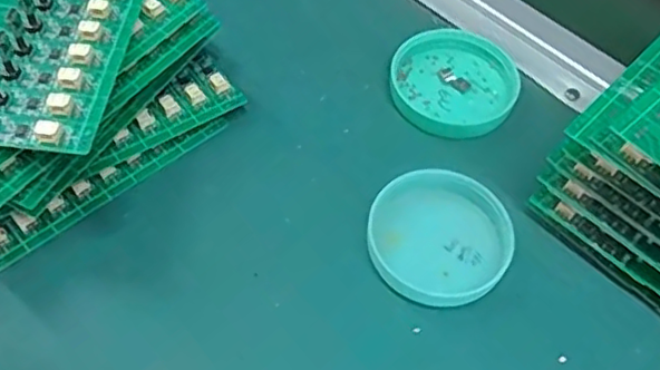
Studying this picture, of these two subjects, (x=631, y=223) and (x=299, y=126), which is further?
(x=299, y=126)

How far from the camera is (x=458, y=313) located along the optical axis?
1.008ft

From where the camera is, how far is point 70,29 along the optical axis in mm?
303

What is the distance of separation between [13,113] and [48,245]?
0.07m

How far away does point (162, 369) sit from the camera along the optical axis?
0.28 metres

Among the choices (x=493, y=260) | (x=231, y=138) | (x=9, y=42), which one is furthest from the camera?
(x=231, y=138)

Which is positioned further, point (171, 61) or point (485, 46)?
point (485, 46)

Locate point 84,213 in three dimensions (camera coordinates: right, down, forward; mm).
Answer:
(-113, 13, 323)

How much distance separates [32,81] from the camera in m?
0.29

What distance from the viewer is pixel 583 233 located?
320 mm

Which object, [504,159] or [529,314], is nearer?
[529,314]

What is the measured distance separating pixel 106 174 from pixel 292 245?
0.314ft

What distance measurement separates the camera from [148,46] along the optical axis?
31.8cm

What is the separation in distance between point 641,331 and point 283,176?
0.580ft

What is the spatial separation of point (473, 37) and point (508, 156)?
2.96 inches

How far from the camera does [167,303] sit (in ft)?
0.99

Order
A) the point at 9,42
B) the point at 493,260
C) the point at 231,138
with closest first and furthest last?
1. the point at 9,42
2. the point at 493,260
3. the point at 231,138

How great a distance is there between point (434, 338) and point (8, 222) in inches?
7.70

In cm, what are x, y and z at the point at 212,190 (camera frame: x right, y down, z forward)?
(-5.6, 0.2, 33.6)

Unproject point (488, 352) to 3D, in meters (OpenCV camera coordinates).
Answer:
(0.068, 0.071, 0.298)

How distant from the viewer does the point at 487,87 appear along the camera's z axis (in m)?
0.38

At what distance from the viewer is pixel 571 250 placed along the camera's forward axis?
32.9 cm

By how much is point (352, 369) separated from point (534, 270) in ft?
0.32
